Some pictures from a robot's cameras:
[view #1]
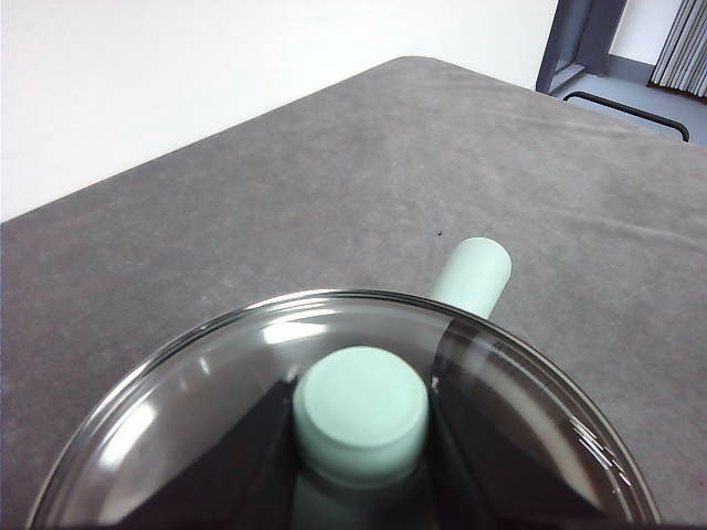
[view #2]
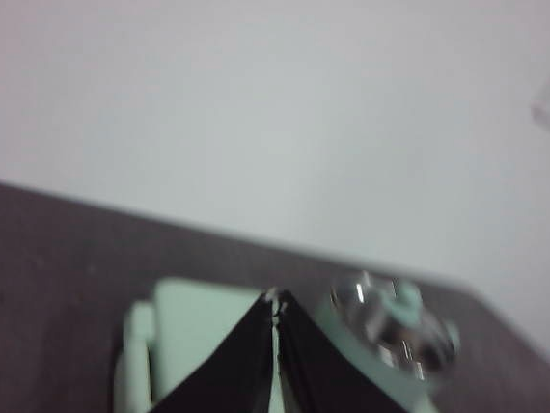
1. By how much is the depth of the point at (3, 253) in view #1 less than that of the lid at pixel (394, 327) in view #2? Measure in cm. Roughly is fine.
10 cm
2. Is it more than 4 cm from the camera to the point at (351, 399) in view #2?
Yes
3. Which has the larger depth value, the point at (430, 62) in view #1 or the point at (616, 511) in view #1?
The point at (430, 62) in view #1
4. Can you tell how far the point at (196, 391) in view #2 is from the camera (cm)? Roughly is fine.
8 cm
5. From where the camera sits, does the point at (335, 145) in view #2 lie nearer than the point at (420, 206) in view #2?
Yes
